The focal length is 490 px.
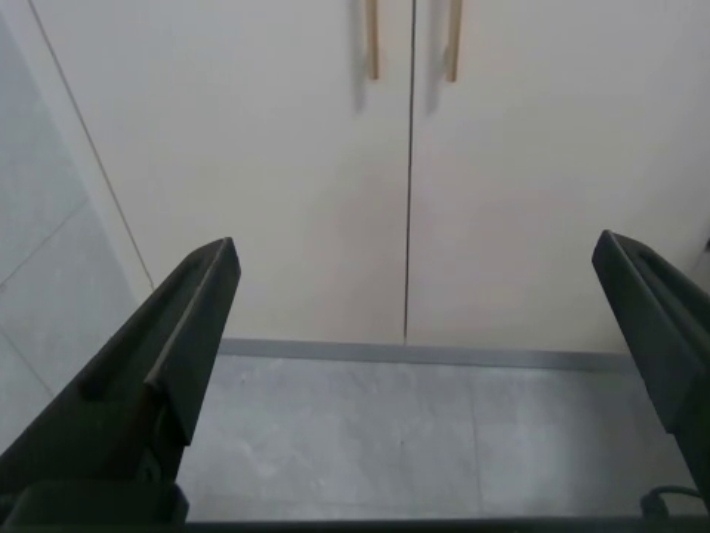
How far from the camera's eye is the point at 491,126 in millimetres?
554

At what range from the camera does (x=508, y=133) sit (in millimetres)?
558

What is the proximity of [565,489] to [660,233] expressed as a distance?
418 mm

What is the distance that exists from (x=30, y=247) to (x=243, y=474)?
454 mm

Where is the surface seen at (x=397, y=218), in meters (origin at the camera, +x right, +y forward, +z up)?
(0.057, 0.653, 0.064)

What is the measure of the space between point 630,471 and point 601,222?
425 mm

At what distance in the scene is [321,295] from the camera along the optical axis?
0.76 meters

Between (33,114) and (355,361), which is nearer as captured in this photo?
(33,114)

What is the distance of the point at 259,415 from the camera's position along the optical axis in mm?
850

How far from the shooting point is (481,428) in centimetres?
80.8

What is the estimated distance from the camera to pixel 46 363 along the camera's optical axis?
617 millimetres

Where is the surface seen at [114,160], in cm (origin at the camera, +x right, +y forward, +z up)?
(-31.6, 64.2, 13.8)

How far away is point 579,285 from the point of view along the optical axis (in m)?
0.69

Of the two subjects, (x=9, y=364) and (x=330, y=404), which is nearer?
(x=9, y=364)

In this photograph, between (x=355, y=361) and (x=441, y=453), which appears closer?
(x=441, y=453)

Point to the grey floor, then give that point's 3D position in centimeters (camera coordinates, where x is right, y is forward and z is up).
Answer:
(400, 443), at (7.6, 79.9, -30.0)

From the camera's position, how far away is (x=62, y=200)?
0.64 m

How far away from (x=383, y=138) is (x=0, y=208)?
0.44 meters
